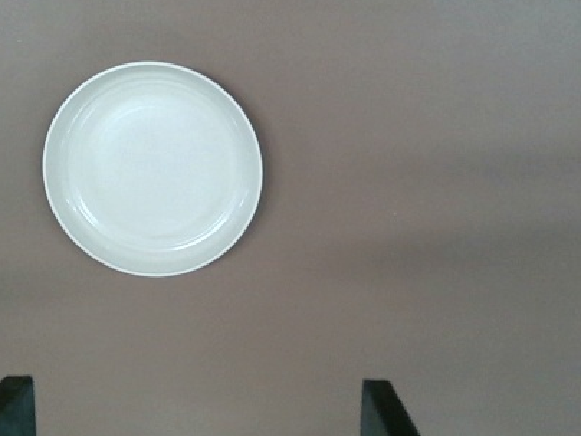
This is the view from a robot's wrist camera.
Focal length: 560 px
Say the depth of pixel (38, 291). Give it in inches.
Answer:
21.2
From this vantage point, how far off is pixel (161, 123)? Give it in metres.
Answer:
0.497
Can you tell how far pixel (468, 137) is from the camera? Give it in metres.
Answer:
0.530
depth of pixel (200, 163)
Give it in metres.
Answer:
0.510
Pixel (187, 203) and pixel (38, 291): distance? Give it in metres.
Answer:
0.178
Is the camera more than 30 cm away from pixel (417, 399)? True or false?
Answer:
true
